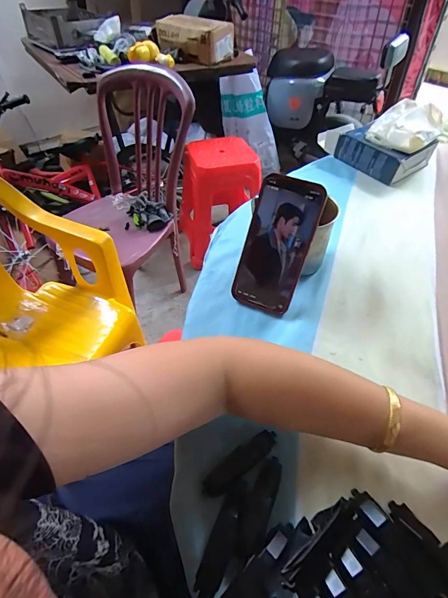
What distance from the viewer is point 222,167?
57.49 inches

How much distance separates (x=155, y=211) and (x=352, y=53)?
2.064 m

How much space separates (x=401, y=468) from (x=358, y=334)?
0.150 m

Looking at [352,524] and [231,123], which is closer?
[352,524]

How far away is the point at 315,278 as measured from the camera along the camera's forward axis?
46.6 cm

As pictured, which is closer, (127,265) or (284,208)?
(284,208)

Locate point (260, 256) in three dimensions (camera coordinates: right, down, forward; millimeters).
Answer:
(66, -78, 611)

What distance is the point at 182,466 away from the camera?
30.9 cm

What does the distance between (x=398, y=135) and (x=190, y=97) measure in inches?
25.43

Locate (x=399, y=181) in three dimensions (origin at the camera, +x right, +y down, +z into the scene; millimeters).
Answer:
(345, -231, 657)

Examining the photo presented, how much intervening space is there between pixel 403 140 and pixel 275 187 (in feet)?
1.268

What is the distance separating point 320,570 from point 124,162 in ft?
7.543

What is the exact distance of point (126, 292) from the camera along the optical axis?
1.040 meters

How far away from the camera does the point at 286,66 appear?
6.543 feet

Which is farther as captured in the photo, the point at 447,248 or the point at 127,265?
the point at 127,265

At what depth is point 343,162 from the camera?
700 millimetres

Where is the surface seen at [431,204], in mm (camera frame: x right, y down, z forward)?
(370, -169, 597)

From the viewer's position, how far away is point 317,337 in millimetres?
403

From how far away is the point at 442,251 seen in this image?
0.509 metres

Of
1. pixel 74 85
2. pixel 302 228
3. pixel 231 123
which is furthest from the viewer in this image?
pixel 231 123

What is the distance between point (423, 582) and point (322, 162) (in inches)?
26.71

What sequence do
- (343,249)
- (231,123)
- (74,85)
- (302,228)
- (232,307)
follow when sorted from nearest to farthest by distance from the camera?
(302,228)
(232,307)
(343,249)
(74,85)
(231,123)

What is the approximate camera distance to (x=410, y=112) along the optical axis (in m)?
0.655
